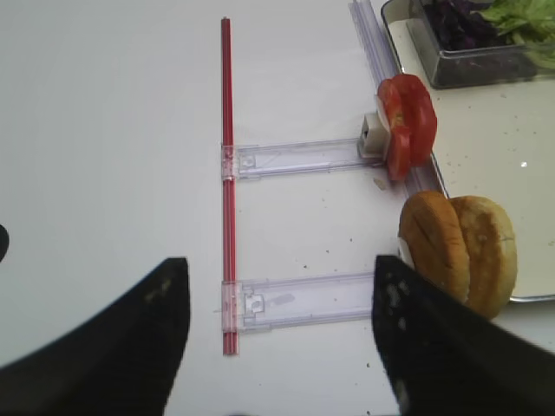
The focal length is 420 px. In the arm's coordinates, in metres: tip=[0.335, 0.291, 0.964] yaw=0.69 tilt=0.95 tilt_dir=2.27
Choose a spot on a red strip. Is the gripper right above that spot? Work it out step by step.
Red strip: at (230, 337)
Where the gripper would land: (281, 393)
Gap right in the image ≈ -0.038 m
Gap up in the image ≈ 0.038 m
Image right, in the arm's axes = (cos(yaw), sin(yaw)) = (cos(0.69), sin(0.69)) = (0.771, 0.637)
Image up, in the arm's axes = (-sin(yaw), cos(yaw)) = (-0.637, 0.771)
Move = gap right × image right + gap up × image up = -0.038 × (0.771, 0.637) + 0.038 × (-0.637, 0.771) = (-0.054, 0.005) m
Target = tip + move = (0.335, 0.291) + (-0.054, 0.005) = (0.281, 0.296) m
Distance to move = √((-0.054)² + 0.005²) = 0.054 m
Lined up (within 0.02 m)? 0.054 ≥ 0.02, so no
